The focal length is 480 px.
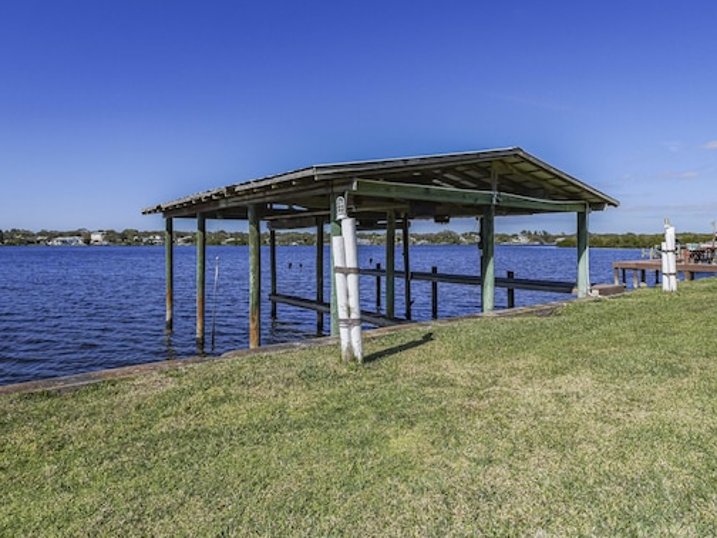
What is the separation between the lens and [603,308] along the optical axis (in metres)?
10.7

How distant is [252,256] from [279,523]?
8619 millimetres

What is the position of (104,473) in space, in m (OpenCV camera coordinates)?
(-1.85, 1.48, 3.55)

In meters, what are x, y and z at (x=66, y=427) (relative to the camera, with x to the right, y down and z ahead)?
(-2.61, 1.41, 4.34)

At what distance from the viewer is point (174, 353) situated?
1480 cm

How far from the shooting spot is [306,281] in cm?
4305

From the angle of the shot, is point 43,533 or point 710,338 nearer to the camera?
point 43,533

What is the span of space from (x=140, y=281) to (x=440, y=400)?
3839cm

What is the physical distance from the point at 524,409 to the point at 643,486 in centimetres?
144

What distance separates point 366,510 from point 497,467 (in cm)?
108

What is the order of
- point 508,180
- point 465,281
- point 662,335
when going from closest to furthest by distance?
point 662,335 < point 508,180 < point 465,281

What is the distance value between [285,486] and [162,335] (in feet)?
50.5

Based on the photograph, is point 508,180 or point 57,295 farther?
point 57,295

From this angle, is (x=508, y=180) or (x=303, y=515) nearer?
(x=303, y=515)

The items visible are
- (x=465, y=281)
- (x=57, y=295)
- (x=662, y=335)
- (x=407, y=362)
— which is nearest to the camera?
(x=407, y=362)

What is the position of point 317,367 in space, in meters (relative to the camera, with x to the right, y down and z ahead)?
(-0.52, 1.26, 6.26)

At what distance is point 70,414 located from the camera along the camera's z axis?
4.62 meters

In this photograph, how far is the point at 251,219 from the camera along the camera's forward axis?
1125 centimetres

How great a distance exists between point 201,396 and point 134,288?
101 feet

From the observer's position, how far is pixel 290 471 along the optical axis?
3.54m

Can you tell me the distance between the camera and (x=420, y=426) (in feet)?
14.2

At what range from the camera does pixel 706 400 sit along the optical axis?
15.9 feet

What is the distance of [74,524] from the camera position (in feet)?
9.67
